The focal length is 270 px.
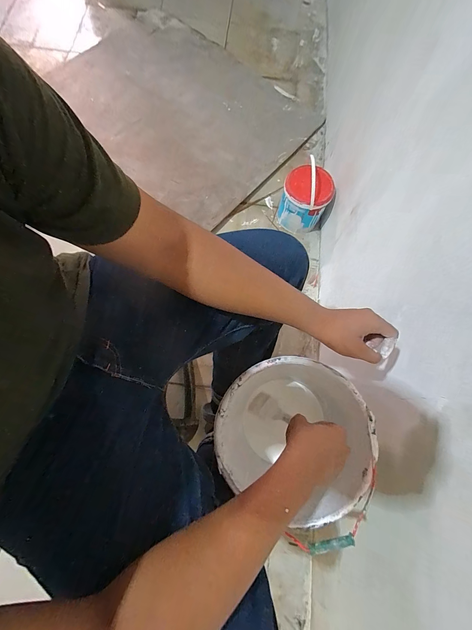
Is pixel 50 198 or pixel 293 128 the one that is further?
pixel 293 128

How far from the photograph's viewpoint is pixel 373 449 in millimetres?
471

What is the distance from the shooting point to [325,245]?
3.891ft

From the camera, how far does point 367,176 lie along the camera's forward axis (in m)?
1.082

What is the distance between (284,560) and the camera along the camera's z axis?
0.827m

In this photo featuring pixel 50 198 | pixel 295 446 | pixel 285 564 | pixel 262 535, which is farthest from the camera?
pixel 285 564

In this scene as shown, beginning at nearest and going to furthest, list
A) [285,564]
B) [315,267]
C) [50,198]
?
[50,198] → [285,564] → [315,267]

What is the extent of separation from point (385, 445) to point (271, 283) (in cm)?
41.4

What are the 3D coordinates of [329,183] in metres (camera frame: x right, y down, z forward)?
(0.334, -0.470, 0.986)

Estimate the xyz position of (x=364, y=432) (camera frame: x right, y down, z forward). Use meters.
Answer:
(0.264, 0.244, 0.570)

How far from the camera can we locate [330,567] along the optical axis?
0.709m

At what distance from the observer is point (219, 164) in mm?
1219

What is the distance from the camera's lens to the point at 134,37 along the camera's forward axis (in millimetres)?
1426

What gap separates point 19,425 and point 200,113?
4.919ft

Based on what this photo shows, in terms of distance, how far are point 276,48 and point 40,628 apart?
77.92 inches

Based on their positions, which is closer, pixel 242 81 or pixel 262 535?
pixel 262 535

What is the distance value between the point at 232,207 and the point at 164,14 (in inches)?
46.00

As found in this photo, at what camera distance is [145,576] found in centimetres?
25.6

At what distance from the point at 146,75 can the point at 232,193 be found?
90.2 cm

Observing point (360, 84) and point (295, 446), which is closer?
point (295, 446)

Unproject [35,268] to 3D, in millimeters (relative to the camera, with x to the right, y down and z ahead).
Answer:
(-241, -56, 325)

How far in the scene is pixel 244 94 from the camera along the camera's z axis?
4.236ft

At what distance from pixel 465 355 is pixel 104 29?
2.130 metres
